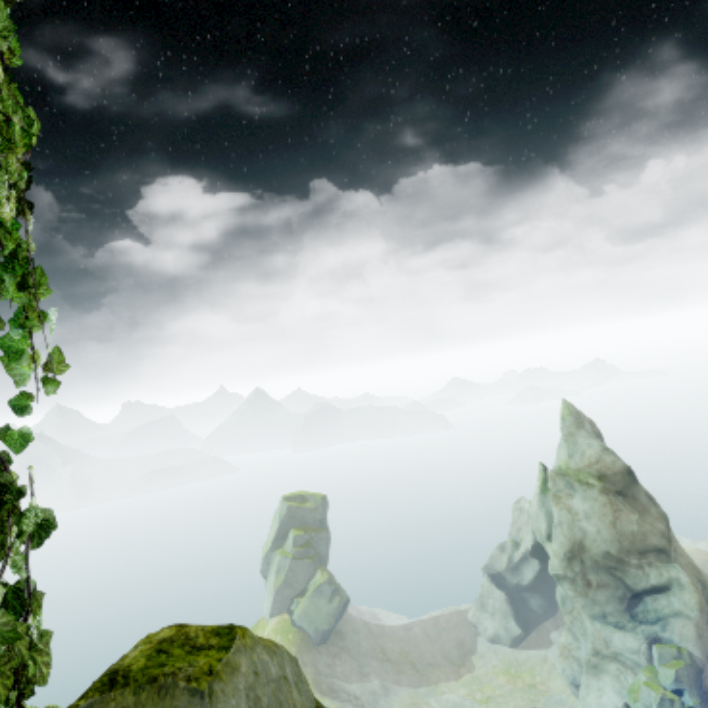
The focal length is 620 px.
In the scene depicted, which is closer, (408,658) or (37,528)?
(37,528)

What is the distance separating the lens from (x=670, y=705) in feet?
183

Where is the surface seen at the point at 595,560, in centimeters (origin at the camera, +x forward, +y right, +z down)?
(6686, 2494, 2065)

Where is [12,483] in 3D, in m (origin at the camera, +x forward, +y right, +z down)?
(2.65, -1.42, 0.51)

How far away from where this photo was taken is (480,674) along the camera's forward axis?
3208 inches

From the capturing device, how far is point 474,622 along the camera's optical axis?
279 ft

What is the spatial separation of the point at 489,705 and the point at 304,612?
23.7 metres

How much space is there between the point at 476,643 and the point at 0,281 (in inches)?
3616

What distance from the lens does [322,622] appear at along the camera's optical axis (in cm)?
8144

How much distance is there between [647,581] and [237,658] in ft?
241

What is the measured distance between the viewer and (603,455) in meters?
69.0

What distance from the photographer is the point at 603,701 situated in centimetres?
6111

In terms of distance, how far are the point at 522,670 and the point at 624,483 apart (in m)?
27.7

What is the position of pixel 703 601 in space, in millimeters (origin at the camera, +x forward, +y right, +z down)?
(63398, 33935, 23317)

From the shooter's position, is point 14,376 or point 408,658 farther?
point 408,658

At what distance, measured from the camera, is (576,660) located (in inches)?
2693

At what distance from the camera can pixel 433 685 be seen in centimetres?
8052

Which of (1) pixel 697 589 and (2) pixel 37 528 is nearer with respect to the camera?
(2) pixel 37 528

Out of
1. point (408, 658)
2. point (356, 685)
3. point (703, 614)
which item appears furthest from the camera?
point (408, 658)

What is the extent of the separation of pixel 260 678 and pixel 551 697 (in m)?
83.6

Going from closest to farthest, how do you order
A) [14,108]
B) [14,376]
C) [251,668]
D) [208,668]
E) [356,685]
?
[208,668] → [251,668] → [14,108] → [14,376] → [356,685]

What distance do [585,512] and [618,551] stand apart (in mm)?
4580

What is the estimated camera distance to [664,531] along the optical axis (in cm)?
6726
